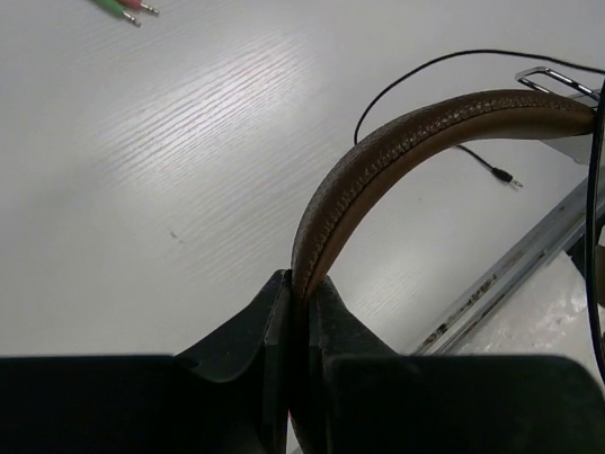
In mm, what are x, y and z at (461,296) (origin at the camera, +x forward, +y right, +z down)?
(395, 145, 64)

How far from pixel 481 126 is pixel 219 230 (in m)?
0.255

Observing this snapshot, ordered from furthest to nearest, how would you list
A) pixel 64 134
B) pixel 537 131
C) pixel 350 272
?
pixel 350 272
pixel 64 134
pixel 537 131

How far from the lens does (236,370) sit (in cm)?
7.0

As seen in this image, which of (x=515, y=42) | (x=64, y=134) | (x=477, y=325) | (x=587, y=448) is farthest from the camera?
(x=515, y=42)

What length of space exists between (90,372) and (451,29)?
1.563 ft

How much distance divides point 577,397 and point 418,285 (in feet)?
1.201

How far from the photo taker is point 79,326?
0.310 metres

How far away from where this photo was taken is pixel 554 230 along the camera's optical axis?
1.414 feet

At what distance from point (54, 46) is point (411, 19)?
0.308 meters

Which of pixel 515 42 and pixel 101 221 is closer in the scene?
pixel 101 221

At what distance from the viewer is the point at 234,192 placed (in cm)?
35.2

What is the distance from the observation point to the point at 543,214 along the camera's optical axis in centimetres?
43.3

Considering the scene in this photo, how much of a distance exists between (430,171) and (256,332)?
13.59 inches

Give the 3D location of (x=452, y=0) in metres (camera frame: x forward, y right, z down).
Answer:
(0.436, 0.150, -0.227)

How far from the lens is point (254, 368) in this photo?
6.9cm

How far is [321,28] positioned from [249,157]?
13.8 cm

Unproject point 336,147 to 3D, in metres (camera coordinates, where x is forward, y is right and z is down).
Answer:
(0.381, 0.029, -0.069)

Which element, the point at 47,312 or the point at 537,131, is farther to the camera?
the point at 47,312

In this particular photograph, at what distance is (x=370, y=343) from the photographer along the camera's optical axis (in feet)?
0.278

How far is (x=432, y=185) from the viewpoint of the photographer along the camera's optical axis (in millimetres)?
402

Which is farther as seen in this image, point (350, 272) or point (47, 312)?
point (350, 272)

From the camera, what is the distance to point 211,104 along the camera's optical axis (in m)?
0.356
